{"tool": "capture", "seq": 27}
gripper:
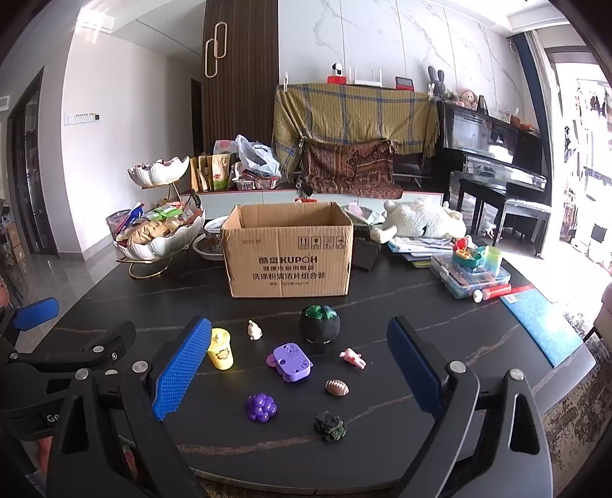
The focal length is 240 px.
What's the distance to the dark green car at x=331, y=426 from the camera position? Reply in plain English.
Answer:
The range from the camera to the dark green car at x=331, y=426 is 0.199 meters.
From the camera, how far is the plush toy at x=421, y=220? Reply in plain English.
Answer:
Seen from the camera, the plush toy at x=421, y=220 lies at a depth of 0.594 meters.
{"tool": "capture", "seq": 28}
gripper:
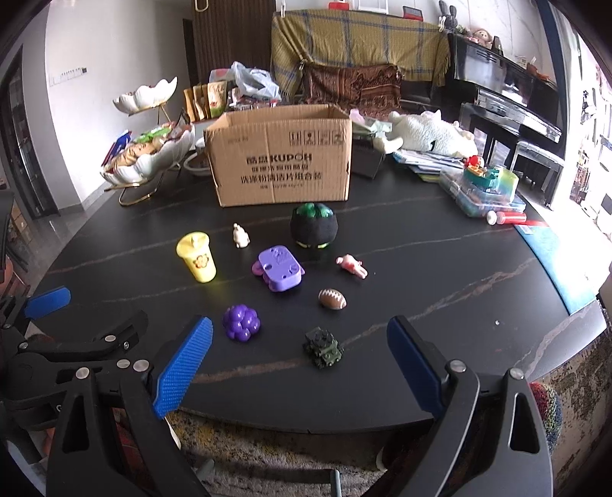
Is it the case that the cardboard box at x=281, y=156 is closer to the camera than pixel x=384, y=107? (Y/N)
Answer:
Y.
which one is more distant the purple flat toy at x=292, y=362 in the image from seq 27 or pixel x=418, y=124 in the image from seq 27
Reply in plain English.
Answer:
Seen from the camera, of the purple flat toy at x=292, y=362 in the image from seq 27 and pixel x=418, y=124 in the image from seq 27 the further one is pixel x=418, y=124 in the image from seq 27.
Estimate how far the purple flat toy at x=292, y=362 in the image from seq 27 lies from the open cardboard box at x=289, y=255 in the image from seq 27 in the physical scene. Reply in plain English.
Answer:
The distance separating the open cardboard box at x=289, y=255 in the image from seq 27 and the purple flat toy at x=292, y=362 in the image from seq 27 is roughly 0.188 meters.
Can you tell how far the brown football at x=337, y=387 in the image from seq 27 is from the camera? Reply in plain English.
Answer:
The brown football at x=337, y=387 in the image from seq 27 appears at a camera distance of 0.259 meters.
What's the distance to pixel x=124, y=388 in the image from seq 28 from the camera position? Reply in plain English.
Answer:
The z-distance from the camera to pixel x=124, y=388 in the image from seq 28 is 0.054 meters.
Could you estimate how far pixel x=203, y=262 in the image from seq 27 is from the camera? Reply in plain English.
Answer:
Pixel x=203, y=262 in the image from seq 27 has a depth from the camera of 0.606 meters.
